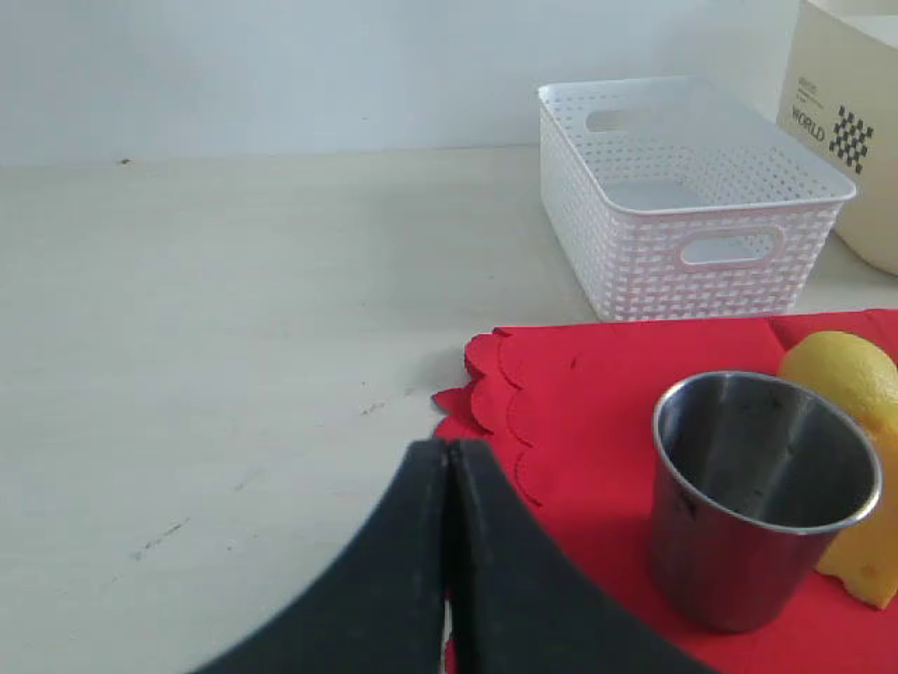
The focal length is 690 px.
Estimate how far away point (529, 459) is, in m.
0.350
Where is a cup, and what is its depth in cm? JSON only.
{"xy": [758, 493], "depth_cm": 29.7}
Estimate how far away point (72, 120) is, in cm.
63.0
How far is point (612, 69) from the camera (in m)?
0.639
